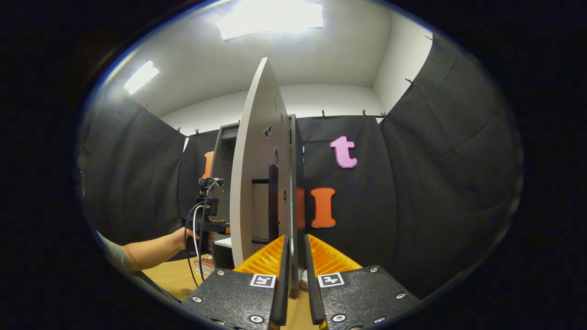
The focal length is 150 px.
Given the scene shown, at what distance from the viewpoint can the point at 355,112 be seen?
5.302 ft

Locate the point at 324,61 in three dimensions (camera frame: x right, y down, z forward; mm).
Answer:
(403, -1640, 1448)

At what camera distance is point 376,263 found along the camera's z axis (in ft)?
1.907

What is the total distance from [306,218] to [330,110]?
1.498 meters

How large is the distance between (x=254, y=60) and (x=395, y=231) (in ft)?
8.115

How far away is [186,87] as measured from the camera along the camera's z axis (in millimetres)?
1387

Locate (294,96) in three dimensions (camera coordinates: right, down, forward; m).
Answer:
(0.003, -1.134, 1.834)

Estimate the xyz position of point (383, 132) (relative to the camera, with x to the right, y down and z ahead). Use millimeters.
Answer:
(625, -291, 876)

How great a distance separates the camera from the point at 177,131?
108.1cm

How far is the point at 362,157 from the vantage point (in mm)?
810

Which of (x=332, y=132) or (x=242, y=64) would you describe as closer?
(x=332, y=132)

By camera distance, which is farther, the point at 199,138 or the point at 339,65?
the point at 339,65

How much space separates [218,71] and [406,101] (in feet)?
7.148

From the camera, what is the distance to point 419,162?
57.2 centimetres

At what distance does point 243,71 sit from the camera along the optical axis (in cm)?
156.4

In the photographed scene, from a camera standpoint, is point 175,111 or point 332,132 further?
point 175,111

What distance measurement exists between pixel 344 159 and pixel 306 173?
0.241m

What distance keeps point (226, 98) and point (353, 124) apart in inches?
74.01

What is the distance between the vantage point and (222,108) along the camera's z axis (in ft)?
5.654

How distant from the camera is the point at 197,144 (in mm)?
1047

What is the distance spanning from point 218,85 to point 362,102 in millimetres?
2110
